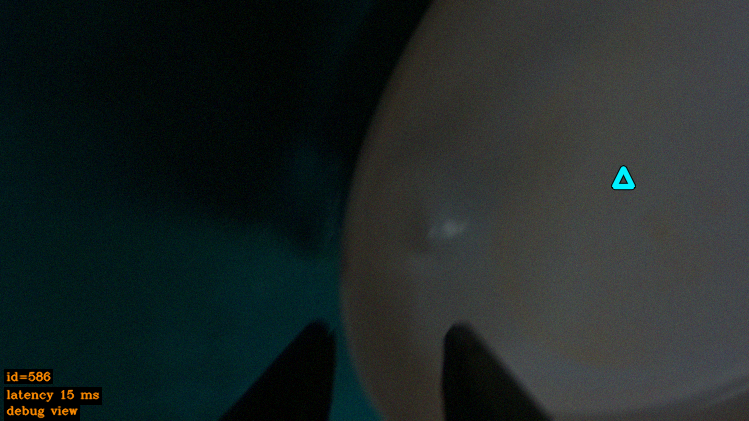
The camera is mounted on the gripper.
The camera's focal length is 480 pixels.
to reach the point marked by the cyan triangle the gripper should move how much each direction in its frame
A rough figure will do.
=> right: 6 cm, up: 2 cm, forward: 3 cm
